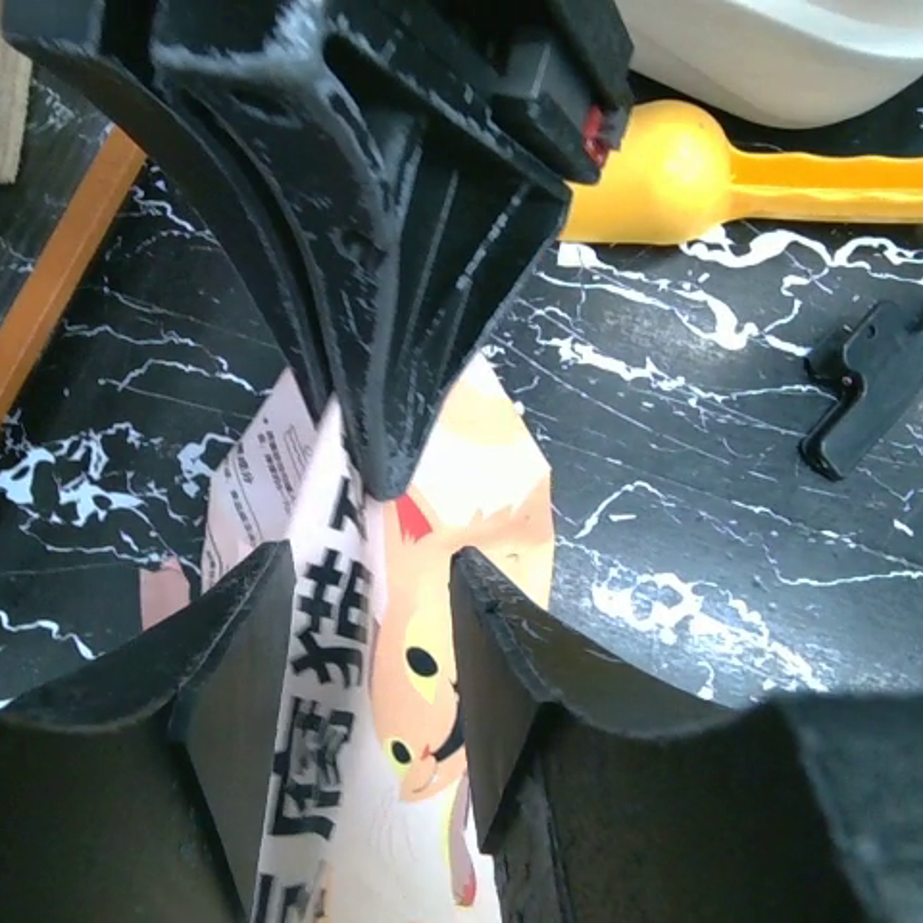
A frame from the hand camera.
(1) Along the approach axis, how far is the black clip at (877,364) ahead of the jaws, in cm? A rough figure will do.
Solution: The black clip at (877,364): 15 centimeters.
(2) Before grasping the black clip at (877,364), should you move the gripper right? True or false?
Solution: true
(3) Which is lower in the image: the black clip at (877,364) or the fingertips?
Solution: The fingertips are lower in the image.
